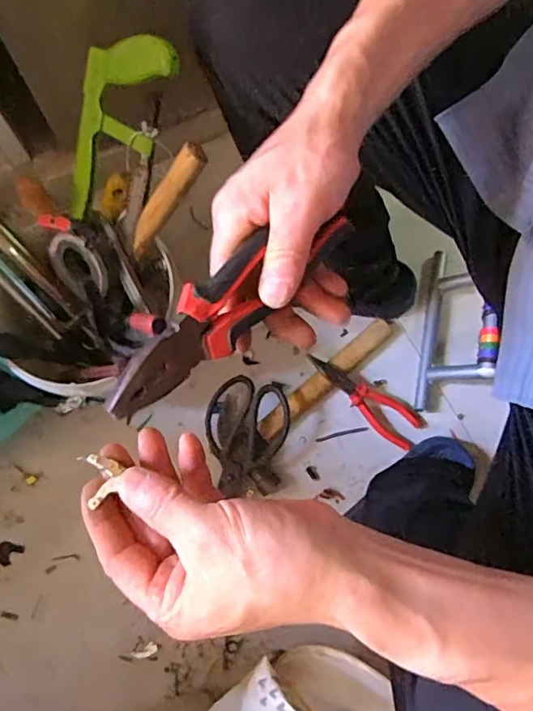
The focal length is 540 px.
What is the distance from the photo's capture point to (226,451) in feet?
2.406

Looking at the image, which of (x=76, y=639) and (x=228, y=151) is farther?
(x=228, y=151)

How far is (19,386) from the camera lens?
0.672 metres

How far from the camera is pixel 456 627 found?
25.2 centimetres

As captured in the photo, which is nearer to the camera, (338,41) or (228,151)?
(338,41)

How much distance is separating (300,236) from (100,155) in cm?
43.3

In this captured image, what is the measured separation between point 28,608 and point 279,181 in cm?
66.6

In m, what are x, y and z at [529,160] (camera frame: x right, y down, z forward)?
(0.209, -0.155, 0.431)

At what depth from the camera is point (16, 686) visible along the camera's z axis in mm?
681

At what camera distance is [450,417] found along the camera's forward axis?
797 millimetres

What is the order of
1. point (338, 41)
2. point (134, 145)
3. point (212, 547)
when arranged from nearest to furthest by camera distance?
point (212, 547)
point (338, 41)
point (134, 145)

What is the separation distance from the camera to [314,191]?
0.967 ft

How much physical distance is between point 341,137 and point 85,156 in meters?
0.431

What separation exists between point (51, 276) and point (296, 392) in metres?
0.359

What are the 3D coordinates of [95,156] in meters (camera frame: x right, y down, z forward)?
(-0.200, -0.234, 0.636)

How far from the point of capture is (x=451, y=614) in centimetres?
25.5

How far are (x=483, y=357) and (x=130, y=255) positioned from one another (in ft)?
1.339

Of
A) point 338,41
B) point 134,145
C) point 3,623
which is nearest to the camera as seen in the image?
point 338,41

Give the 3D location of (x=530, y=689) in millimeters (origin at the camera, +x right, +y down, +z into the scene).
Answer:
(121, 153, 248)

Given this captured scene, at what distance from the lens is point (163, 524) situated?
27.1cm

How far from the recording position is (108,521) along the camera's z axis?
28.8 cm

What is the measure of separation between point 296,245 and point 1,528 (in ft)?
2.122

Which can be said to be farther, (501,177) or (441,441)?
(441,441)
